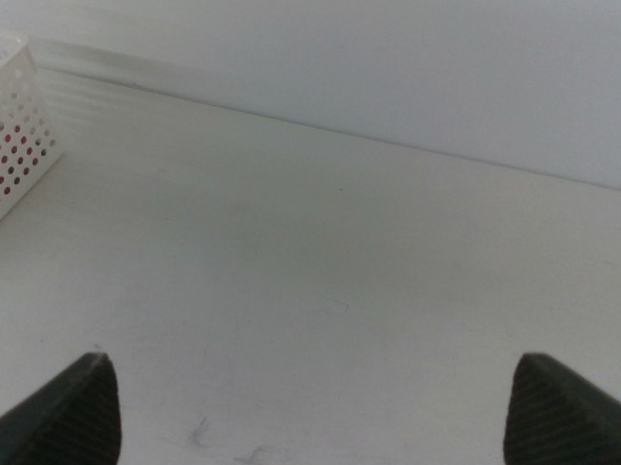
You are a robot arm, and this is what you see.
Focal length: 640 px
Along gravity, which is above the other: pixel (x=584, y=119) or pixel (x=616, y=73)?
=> Pixel (x=616, y=73).
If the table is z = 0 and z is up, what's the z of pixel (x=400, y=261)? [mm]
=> 0 mm.
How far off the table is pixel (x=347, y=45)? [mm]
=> 114 mm.
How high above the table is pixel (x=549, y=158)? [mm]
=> 23 mm.
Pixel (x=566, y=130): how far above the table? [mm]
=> 63 mm.
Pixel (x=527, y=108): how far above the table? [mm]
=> 78 mm.
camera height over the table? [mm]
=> 486 mm.
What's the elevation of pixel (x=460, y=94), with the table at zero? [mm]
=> 80 mm.
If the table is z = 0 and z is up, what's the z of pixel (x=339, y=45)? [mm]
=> 113 mm.
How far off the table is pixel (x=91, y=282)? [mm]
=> 0 mm.
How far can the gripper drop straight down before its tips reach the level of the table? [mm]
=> 375 mm.
